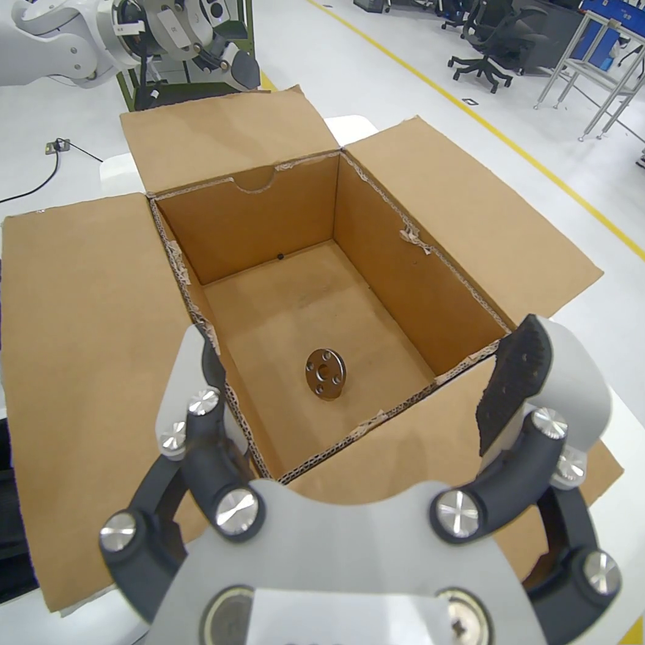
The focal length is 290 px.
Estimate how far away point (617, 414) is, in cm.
40.0
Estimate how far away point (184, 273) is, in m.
0.255
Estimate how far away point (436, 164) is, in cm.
34.4
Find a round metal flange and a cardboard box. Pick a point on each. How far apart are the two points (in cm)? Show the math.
Round metal flange: pixel (325, 368), depth ≈ 35.1 cm
Cardboard box: pixel (401, 269), depth ≈ 35.9 cm
Difference across the image ≈ 15.2 cm
Depth difference = 35.9 - 35.1 = 0.8 cm
Straight-line distance = sqrt(difference across the image^2 + depth difference^2) = sqrt(15.2^2 + 0.8^2) = 15.2 cm
